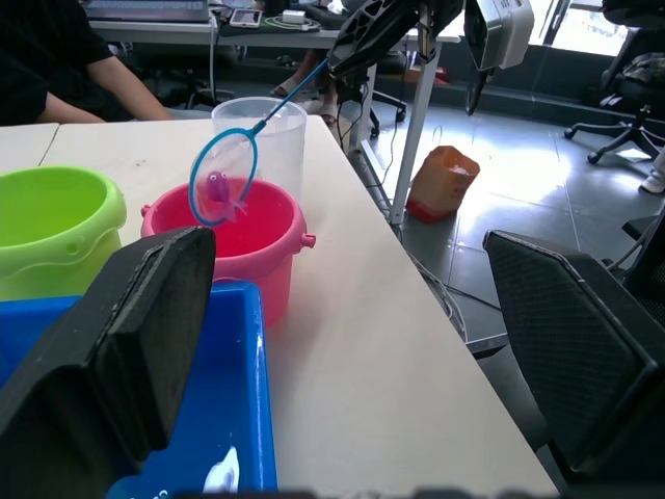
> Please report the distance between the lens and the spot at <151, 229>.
Approximately 248 millimetres
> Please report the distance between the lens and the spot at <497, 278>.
Approximately 96 millimetres
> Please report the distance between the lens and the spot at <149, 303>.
Approximately 61 millimetres
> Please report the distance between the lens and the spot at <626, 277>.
Approximately 453 millimetres
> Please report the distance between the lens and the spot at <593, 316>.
Approximately 63 millimetres
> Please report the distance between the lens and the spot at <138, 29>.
Approximately 1004 millimetres
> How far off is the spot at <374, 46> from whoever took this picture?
Approximately 284 millimetres
